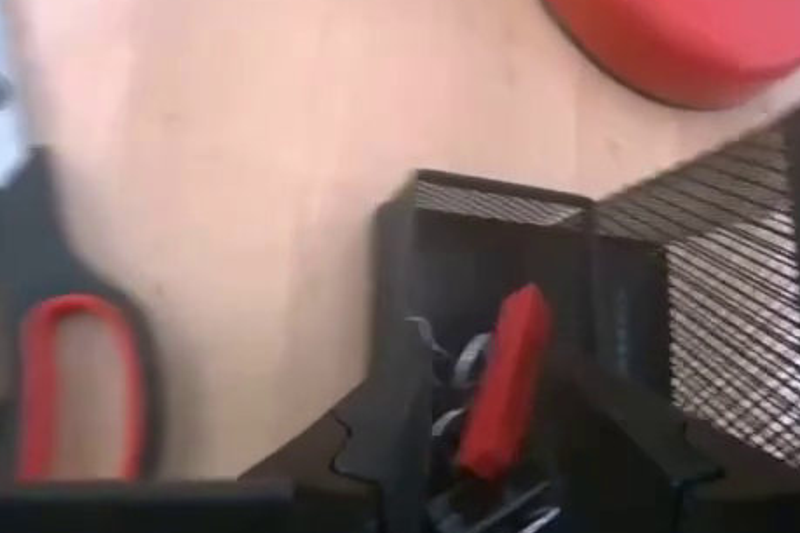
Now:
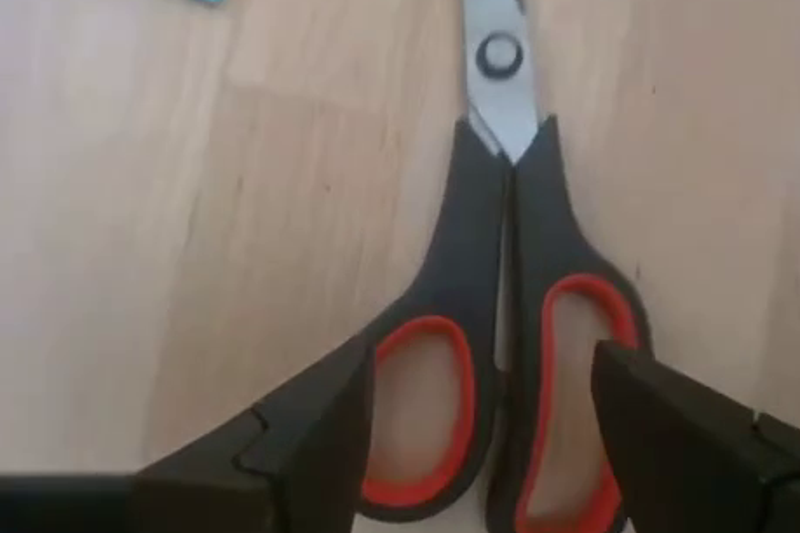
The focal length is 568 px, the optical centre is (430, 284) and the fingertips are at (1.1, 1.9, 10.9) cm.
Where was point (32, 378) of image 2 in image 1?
out of view
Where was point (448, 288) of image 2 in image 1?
out of view
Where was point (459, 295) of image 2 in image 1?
out of view
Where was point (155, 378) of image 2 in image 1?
out of view
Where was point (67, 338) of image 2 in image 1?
out of view
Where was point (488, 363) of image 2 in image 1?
out of view
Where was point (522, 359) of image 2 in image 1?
[9, 386]
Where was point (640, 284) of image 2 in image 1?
[153, 301]
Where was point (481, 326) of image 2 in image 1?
out of view
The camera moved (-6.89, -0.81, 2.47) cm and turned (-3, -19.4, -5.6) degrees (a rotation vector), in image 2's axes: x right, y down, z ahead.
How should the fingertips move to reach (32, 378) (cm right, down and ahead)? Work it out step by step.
Same point in image 1: out of view, so can't triangulate
Depth ≈ 12.9 cm
Right of the camera ≈ -9.2 cm
Down from the camera ≈ 2.2 cm
From the fingertips = (right, down, depth) − fingertips = (-9.2, 2.2, 12.9) − (1.1, 1.9, 10.9) = (-10.3, 0.3, 2.0) cm
Would closing now pinch that exact spot? no
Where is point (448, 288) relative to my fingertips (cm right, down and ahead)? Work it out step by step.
Same point in image 1: out of view, so can't triangulate
Depth ≈ 12.6 cm
Right of the camera = (x − centre x) × depth ÷ focal length = (448 − 430) × 12.6 ÷ 568 = 0.4 cm
Down from the camera = (y − centre y) × depth ÷ focal length = (288 − 284) × 12.6 ÷ 568 = 0.1 cm
From the fingertips = (right, down, depth) − fingertips = (0.4, 0.1, 12.6) − (1.1, 1.9, 10.9) = (-0.7, -1.8, 1.7) cm
Would closing now pinch that exact spot? no
